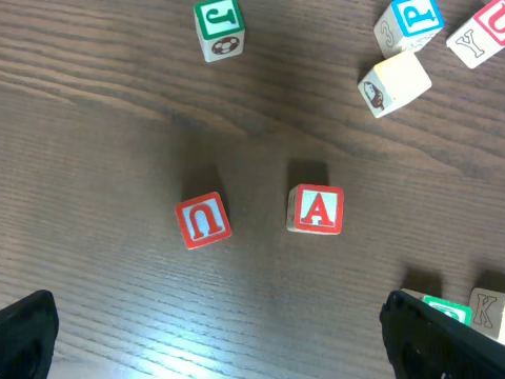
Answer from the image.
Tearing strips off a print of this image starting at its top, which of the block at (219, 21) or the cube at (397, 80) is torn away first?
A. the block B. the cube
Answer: A
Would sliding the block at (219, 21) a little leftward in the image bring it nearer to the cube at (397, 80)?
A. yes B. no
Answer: B
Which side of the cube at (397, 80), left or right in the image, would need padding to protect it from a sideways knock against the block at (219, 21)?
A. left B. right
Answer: A
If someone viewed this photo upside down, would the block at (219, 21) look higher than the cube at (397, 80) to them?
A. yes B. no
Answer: B
